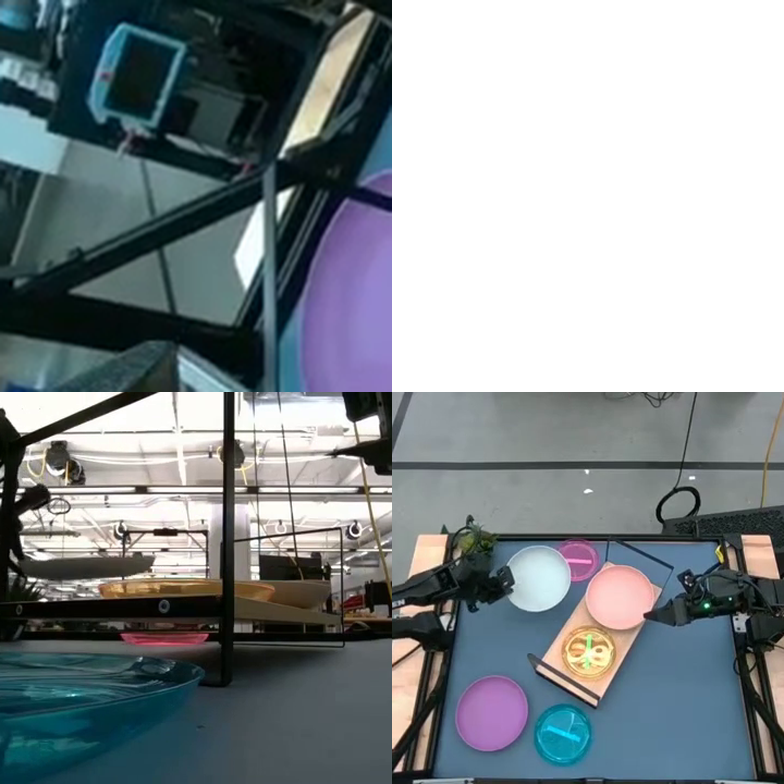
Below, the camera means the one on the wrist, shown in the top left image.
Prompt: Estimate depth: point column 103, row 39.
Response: 269.3 cm

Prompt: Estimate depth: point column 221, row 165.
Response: 294.1 cm

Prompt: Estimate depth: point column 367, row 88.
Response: 68.4 cm

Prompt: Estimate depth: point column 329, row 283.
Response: 66.5 cm

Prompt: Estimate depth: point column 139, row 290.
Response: 408.7 cm

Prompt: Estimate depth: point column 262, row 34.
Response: 280.1 cm

